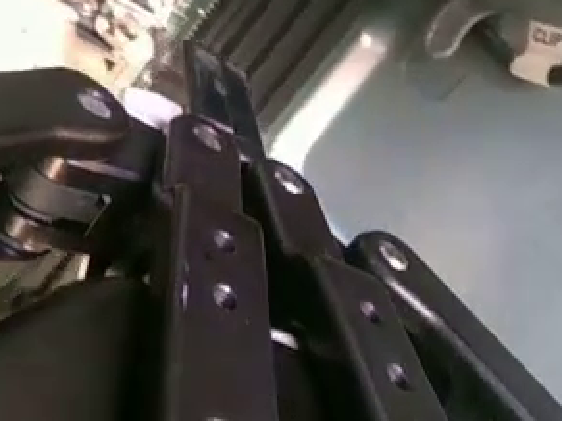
1. The spot at 332,385: more than 7 cm from the lens or not? Yes or no?
yes
2. In this picture, how far from the camera is the spot at 214,14? Give it in centimetres.
About 17.9 cm.
3. the spot at 56,222 further from lens than the spot at 553,231
Yes or no?
no
